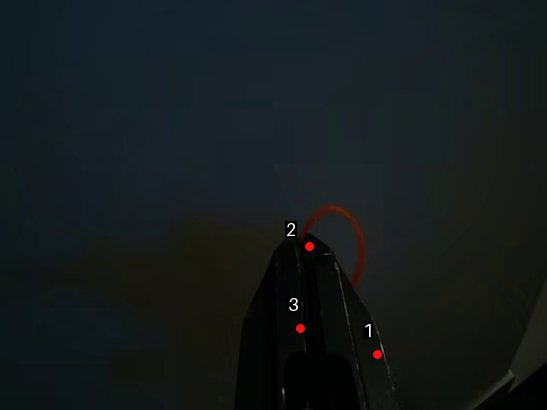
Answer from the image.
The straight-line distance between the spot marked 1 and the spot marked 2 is 3.6 centimeters.
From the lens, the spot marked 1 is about 6.7 centimeters away.
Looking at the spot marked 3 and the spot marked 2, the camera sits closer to the spot marked 3.
